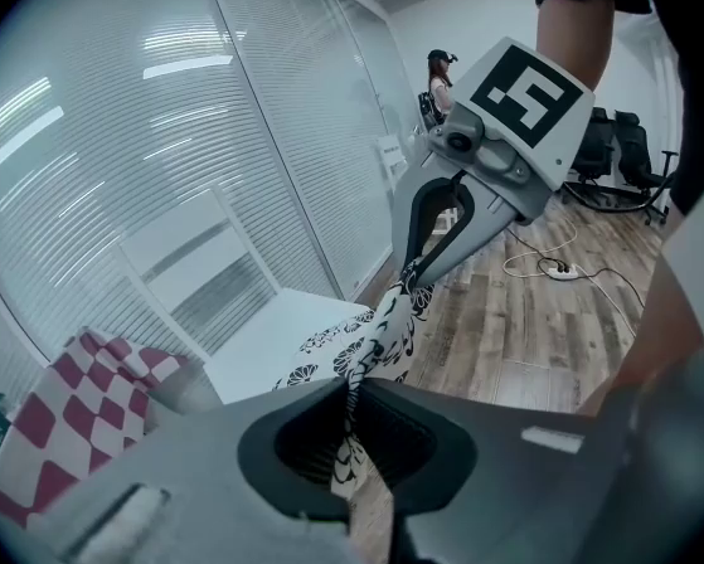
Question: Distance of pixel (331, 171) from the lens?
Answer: About 93.6 centimetres.

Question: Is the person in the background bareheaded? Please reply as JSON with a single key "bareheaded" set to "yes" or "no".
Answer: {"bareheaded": "no"}

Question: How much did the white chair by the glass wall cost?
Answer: Can't tell from the photo

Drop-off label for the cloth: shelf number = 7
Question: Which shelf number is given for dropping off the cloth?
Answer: The cloth should go to shelf number 7.

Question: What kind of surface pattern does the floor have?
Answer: Wood plank grain

